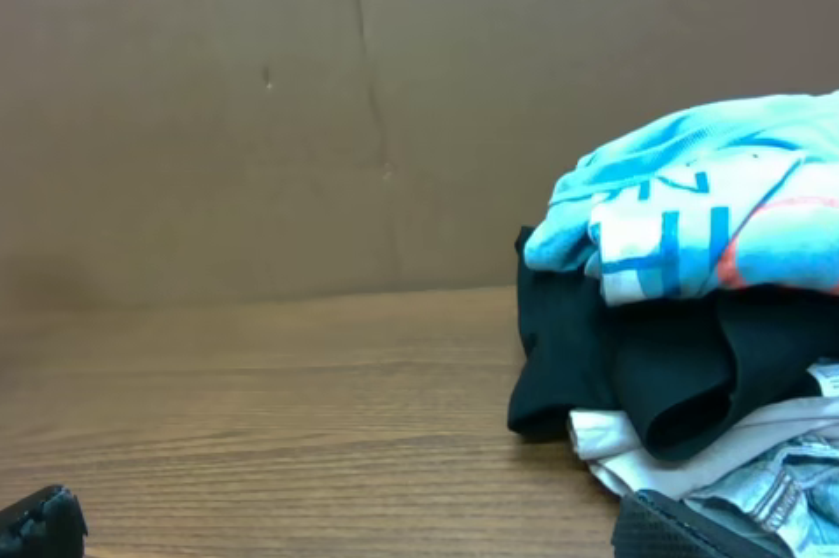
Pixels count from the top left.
would 5 inches of forward travel leave the gripper short of the fabric at (694, 362)
(Y/N)
Y.
How far to the side of the end effector does the fabric at (694, 362) lie?
Close to 6.6 inches right.
